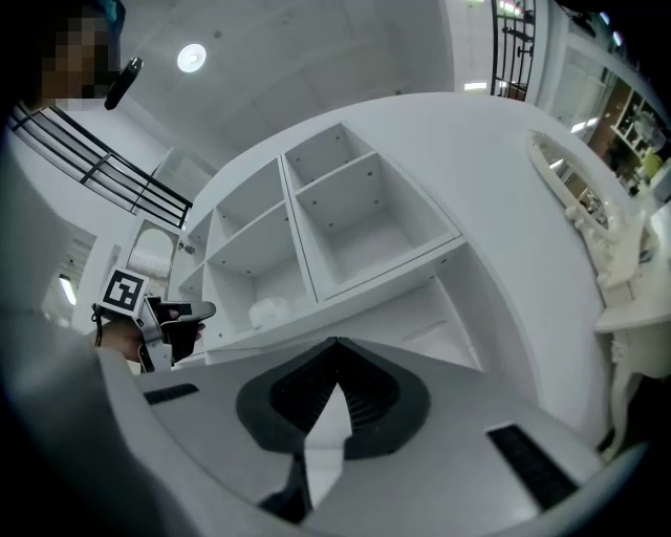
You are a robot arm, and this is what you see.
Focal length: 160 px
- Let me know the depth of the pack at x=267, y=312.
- 321 millimetres from the camera.
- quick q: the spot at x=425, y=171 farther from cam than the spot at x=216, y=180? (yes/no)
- No
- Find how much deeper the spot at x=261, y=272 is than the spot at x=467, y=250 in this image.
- 459 millimetres.
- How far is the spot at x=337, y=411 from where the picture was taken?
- The depth is 410 millimetres.
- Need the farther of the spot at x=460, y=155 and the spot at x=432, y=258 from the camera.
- The spot at x=460, y=155 is further.
